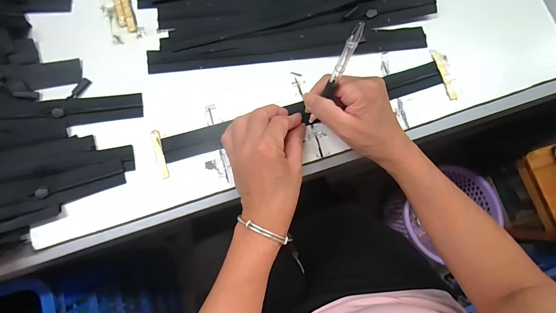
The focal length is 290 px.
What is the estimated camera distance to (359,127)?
285mm

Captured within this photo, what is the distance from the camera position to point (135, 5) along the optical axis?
369mm

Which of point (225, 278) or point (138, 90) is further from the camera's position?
point (138, 90)

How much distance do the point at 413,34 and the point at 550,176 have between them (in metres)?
0.570

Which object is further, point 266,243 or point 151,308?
point 151,308

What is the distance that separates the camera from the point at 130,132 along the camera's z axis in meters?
0.339

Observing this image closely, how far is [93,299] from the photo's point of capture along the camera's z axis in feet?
1.766

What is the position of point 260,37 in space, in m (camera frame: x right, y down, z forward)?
(-0.022, -0.153, 0.372)

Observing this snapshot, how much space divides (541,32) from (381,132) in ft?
0.974

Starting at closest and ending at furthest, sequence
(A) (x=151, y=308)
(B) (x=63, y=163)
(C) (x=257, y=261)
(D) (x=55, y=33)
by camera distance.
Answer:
(C) (x=257, y=261)
(B) (x=63, y=163)
(D) (x=55, y=33)
(A) (x=151, y=308)

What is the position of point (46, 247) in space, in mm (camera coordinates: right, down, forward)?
(-255, 100, 318)

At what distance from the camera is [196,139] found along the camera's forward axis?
343 mm

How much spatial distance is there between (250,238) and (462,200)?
22.5 cm

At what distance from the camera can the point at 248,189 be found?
0.959 ft

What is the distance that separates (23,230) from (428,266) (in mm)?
535

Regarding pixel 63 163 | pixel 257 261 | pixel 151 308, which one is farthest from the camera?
pixel 151 308

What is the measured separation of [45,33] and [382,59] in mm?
426

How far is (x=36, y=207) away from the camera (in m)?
0.310

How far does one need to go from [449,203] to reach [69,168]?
414 millimetres

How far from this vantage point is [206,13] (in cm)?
37.0

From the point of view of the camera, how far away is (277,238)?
289mm

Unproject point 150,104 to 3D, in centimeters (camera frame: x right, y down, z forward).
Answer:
(-15.3, -6.3, 34.7)
